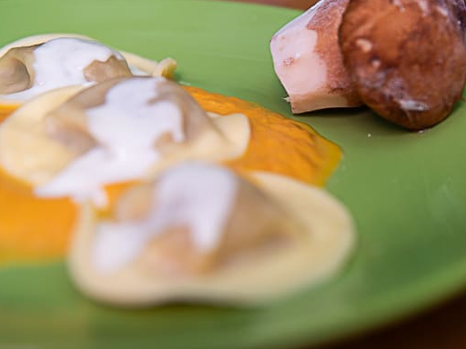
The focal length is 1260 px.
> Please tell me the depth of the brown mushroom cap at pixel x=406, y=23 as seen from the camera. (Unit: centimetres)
Around 31.5cm.
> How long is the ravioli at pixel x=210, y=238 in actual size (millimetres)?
Around 59mm.
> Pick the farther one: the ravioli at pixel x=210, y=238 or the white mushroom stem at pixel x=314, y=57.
The white mushroom stem.
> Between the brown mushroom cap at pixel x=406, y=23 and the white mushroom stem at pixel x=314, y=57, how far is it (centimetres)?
Around 3.6cm.
